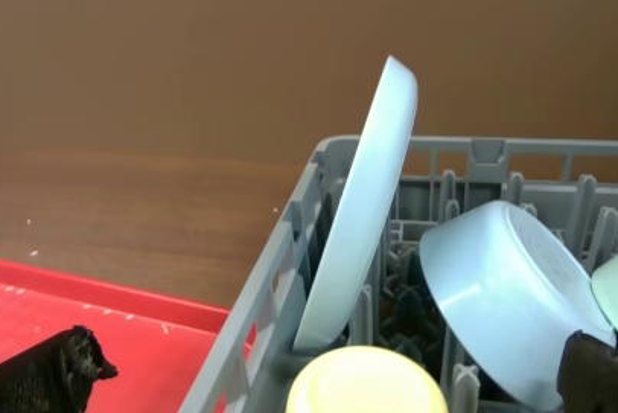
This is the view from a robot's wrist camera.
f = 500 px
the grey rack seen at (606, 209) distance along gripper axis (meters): 0.265
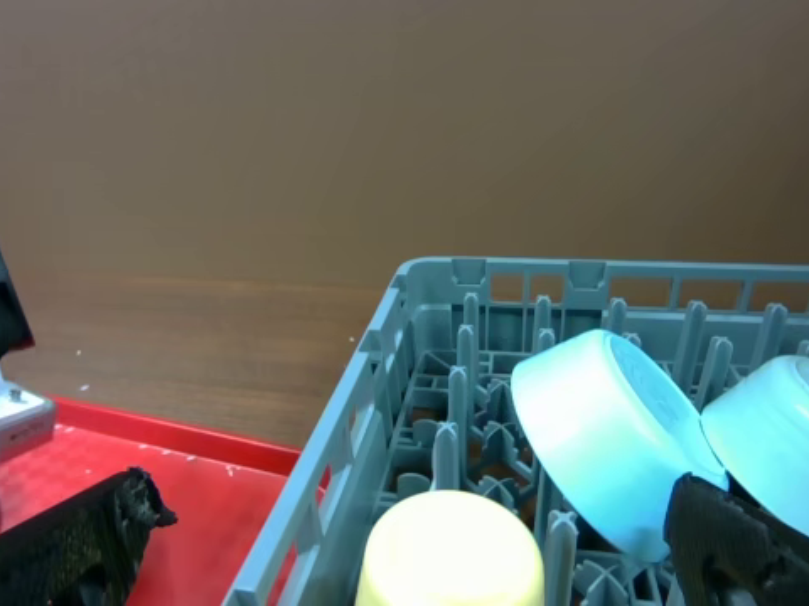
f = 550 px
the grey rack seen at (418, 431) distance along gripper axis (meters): 0.231
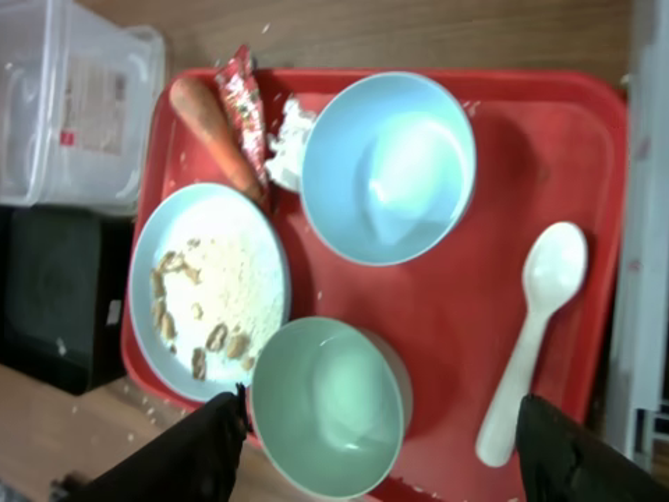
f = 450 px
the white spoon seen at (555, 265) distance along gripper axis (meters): 0.166
